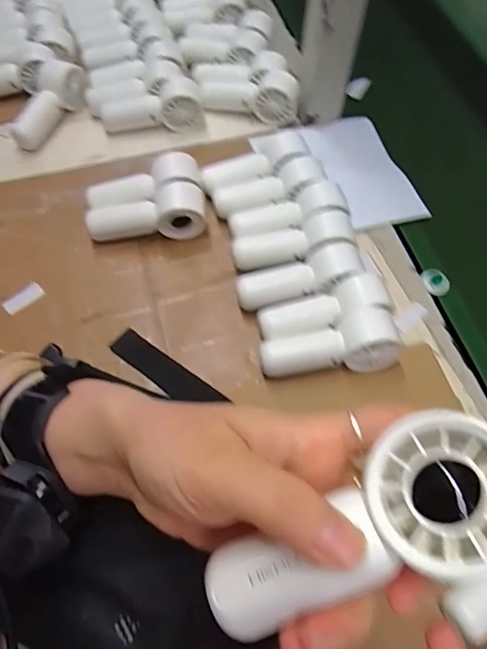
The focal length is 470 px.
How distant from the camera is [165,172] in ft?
1.490

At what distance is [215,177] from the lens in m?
0.465

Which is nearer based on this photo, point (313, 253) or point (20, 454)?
point (20, 454)

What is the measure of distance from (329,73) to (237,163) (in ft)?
0.457

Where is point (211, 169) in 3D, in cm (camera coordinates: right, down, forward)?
(-3.2, -15.2, 46.7)

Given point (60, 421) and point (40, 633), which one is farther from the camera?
point (40, 633)

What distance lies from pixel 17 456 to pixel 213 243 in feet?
0.881

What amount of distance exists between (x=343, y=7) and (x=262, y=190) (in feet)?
0.577

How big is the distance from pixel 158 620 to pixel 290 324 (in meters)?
0.224

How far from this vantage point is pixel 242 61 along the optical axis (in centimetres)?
55.0

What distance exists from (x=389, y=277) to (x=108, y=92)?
0.370m

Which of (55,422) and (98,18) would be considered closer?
(55,422)

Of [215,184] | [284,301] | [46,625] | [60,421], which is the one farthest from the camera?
[215,184]

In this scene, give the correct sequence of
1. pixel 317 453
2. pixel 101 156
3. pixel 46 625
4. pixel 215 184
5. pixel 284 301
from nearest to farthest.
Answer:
pixel 317 453
pixel 46 625
pixel 284 301
pixel 215 184
pixel 101 156

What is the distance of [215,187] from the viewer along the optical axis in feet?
1.518

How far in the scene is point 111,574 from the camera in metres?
0.247

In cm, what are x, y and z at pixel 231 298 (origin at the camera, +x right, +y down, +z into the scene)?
(-1.1, -2.4, 43.6)

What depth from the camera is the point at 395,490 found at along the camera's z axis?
0.496ft

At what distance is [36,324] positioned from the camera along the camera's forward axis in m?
0.419

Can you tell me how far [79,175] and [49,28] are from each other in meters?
0.206

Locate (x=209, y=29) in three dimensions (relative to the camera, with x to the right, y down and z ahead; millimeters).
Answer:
(-42, -368, 592)

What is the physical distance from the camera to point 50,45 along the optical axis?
54.3cm

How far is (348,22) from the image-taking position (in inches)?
17.53
